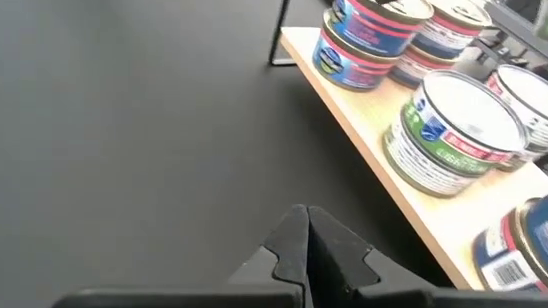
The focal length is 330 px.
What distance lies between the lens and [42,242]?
0.204 meters

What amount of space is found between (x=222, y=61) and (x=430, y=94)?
0.230 meters

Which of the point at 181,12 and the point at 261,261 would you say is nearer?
the point at 261,261

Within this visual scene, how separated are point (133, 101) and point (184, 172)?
3.56 inches

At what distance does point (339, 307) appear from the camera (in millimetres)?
66

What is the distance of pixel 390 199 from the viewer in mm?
310

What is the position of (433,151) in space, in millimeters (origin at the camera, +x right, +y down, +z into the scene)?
(119, -2, 240)

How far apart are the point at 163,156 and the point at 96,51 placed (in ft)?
0.479

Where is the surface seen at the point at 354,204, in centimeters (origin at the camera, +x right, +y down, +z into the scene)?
(7.3, 4.6, 29.4)

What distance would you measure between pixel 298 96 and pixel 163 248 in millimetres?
225

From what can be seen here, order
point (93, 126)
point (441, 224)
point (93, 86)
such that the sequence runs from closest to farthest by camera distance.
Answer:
point (441, 224) < point (93, 126) < point (93, 86)

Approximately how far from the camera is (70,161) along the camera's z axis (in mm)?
245

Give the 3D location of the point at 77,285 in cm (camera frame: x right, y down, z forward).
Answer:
(-11.7, 7.8, 19.3)

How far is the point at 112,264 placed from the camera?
0.678 ft

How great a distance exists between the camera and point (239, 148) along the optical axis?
0.300m

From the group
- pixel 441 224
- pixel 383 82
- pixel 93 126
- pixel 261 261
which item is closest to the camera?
pixel 261 261

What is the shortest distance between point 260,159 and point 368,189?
107mm

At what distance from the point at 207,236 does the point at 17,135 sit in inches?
6.35

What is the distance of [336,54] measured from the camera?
0.308 meters

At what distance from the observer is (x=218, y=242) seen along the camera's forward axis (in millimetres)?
235

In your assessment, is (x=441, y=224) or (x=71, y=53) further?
(x=71, y=53)

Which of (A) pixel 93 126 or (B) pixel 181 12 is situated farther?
(B) pixel 181 12

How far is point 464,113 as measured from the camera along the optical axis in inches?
9.26
